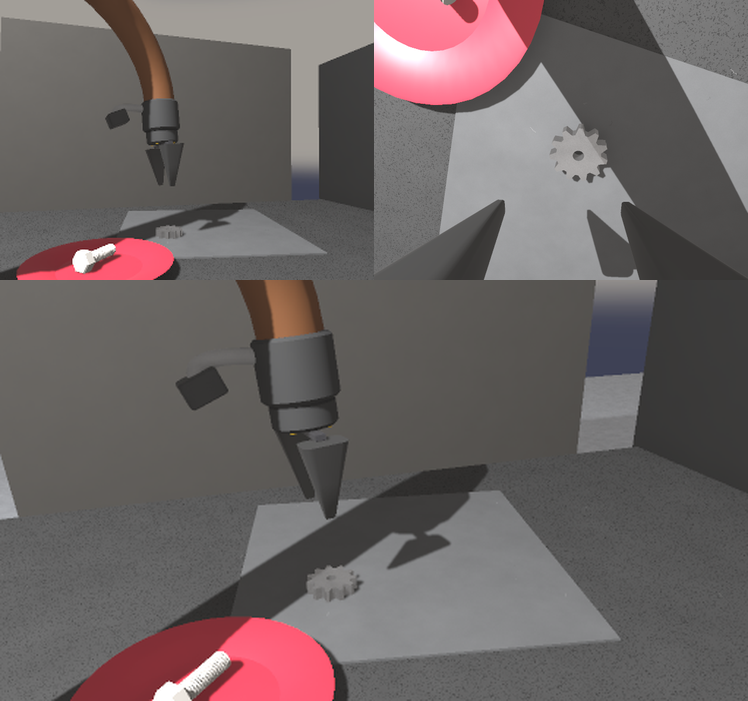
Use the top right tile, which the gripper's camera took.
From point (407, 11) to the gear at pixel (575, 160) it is 17.6 cm.
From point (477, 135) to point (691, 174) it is 19.9 cm.
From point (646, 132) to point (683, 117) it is 3.2 cm.
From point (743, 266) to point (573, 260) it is 17.8 cm.
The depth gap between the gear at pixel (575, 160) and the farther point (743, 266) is 4.2 cm.
